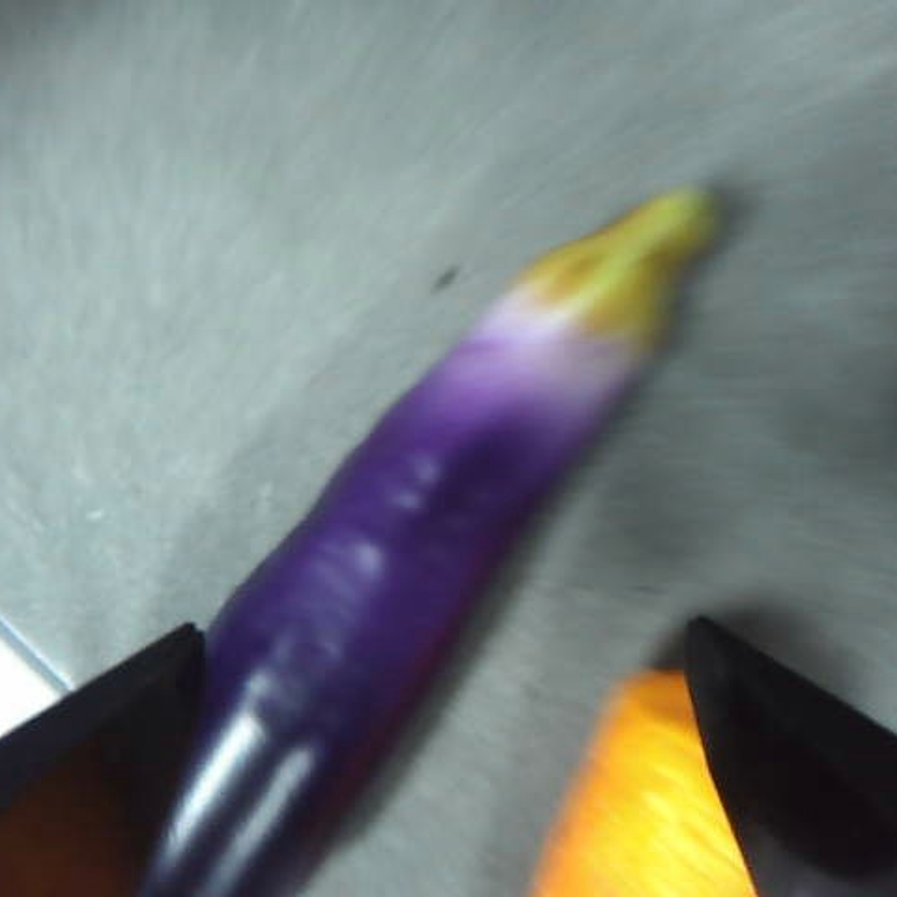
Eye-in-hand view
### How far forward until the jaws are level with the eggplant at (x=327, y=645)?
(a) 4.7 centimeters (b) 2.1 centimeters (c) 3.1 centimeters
a

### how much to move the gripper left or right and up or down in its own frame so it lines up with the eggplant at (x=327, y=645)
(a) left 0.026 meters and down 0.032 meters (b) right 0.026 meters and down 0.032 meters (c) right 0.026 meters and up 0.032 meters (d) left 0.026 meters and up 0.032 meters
a

